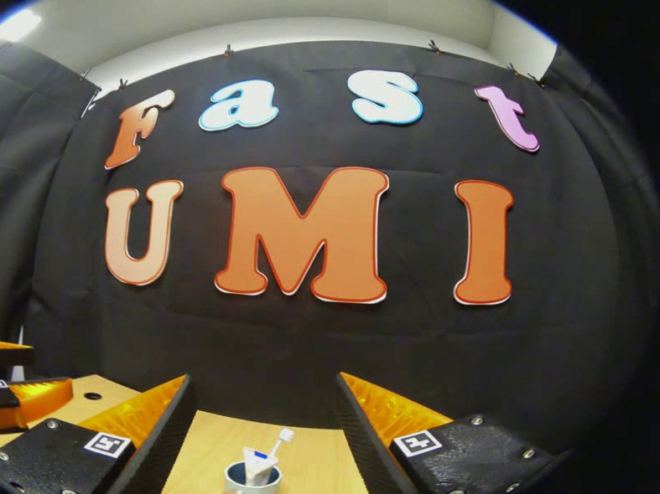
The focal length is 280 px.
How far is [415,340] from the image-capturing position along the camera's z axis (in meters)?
0.448

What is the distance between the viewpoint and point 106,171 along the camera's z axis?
56.1 centimetres

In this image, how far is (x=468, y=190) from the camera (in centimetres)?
48.0

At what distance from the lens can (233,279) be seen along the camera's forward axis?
0.476 m

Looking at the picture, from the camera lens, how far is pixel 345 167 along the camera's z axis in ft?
1.649

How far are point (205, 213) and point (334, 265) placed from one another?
0.289 metres

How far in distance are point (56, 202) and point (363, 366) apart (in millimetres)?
954

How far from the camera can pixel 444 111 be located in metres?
0.517

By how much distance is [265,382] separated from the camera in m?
0.455

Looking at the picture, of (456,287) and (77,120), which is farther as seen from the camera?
(77,120)

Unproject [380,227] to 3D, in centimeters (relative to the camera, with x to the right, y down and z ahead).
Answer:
(9.1, -4.0, 47.2)

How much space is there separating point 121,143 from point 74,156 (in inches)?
7.61

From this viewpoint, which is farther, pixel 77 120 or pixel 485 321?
pixel 77 120

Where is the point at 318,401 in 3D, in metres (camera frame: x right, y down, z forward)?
(-0.005, 0.346, 0.448)

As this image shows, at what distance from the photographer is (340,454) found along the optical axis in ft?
1.230

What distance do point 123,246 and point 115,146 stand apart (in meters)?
0.418

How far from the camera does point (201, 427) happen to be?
40.6 centimetres

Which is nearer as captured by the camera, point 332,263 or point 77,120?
point 332,263

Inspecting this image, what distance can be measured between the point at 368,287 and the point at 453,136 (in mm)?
423

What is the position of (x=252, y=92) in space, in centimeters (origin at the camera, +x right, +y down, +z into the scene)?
(-17.1, -47.2, 57.5)

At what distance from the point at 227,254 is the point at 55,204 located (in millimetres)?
614
